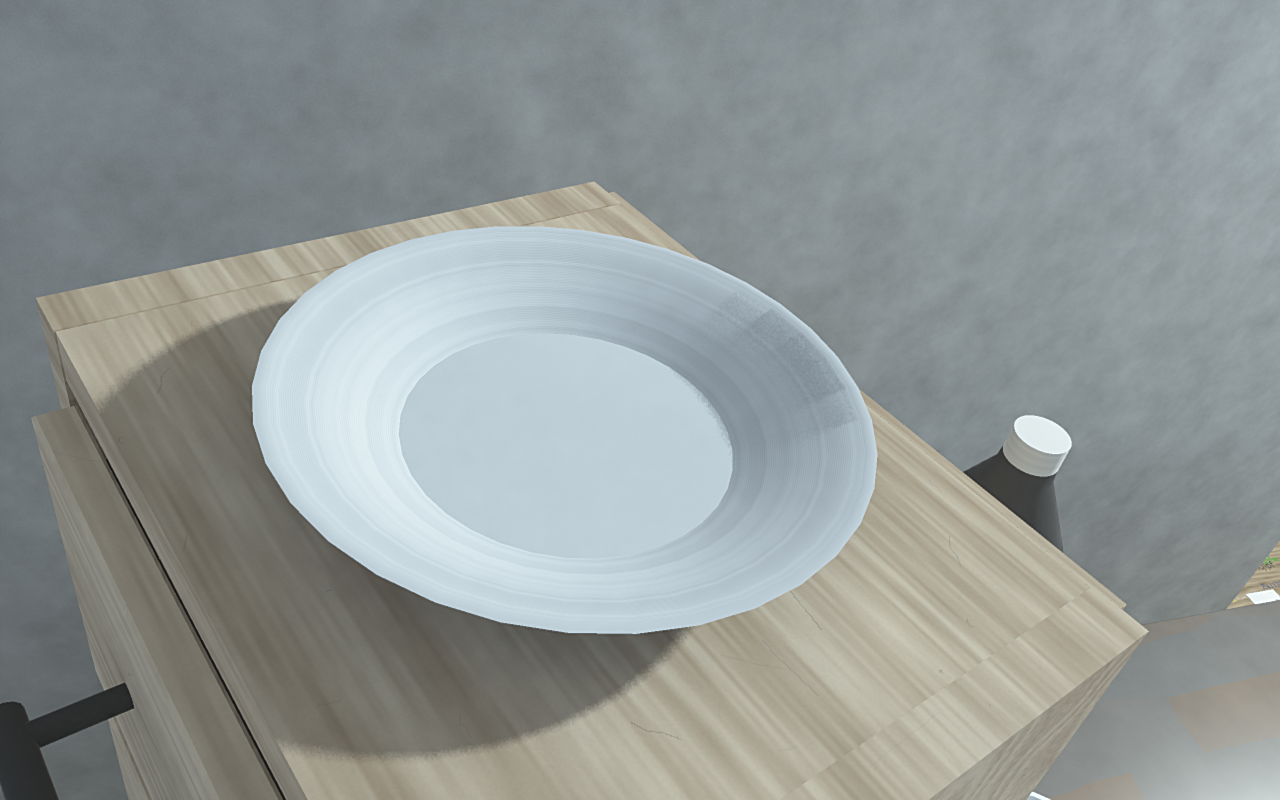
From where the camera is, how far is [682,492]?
285 mm

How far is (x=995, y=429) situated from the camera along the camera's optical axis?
3.664 ft

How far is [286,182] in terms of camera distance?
0.705 m

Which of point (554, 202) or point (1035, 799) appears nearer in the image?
point (554, 202)

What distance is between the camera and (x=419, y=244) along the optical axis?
327mm

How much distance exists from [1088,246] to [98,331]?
889mm

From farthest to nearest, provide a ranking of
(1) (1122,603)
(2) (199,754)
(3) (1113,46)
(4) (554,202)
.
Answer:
(3) (1113,46)
(4) (554,202)
(1) (1122,603)
(2) (199,754)

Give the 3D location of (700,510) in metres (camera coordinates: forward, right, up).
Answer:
(0.281, 0.016, -0.029)

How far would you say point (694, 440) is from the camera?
0.302 m

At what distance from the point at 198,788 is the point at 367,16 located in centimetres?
52.7

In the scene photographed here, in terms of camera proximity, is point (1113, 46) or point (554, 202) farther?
point (1113, 46)

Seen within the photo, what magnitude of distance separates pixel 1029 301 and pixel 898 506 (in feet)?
2.529

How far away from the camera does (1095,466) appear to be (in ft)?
4.003

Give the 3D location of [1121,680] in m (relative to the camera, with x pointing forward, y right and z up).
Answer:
(0.847, 0.382, -0.222)

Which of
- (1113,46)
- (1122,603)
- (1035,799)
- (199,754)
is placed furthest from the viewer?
(1113,46)

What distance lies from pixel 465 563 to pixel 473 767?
46 millimetres

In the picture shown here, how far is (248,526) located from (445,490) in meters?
0.048

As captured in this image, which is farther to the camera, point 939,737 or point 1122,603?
point 1122,603

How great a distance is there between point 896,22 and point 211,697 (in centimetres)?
68.4

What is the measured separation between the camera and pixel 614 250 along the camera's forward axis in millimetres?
346

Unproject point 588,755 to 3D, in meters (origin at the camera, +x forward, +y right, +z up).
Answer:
(0.224, -0.011, -0.075)

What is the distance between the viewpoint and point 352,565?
9.95 inches

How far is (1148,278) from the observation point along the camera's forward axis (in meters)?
1.034
